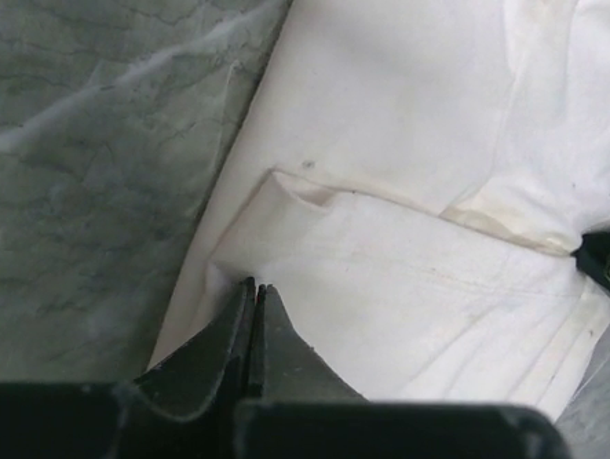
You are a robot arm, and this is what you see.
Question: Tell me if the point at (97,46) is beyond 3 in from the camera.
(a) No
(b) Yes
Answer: (b) Yes

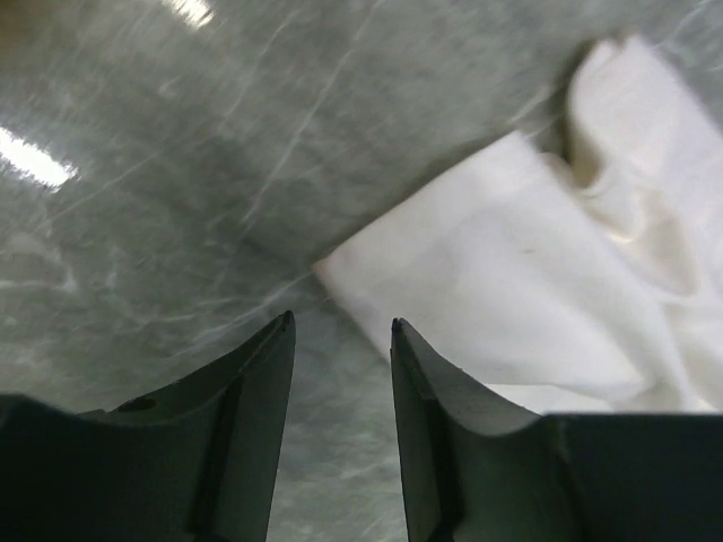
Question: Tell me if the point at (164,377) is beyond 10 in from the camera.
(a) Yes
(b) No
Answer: (b) No

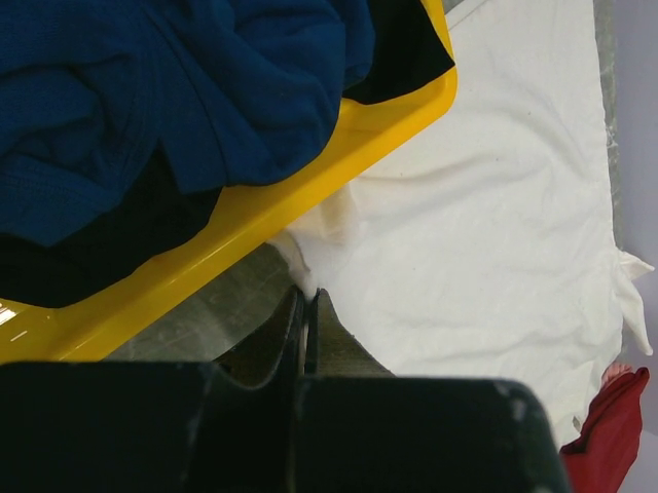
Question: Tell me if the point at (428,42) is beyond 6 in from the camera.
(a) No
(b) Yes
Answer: (b) Yes

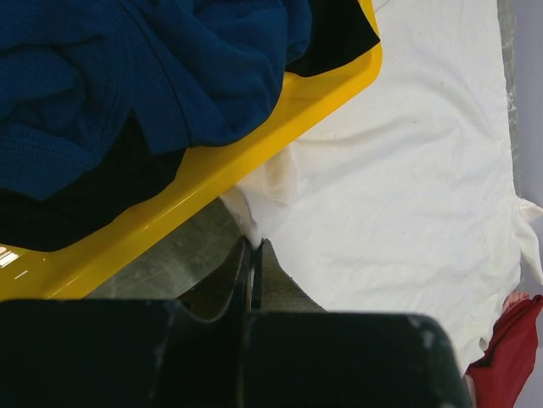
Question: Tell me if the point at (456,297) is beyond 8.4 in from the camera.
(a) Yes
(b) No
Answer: (a) Yes

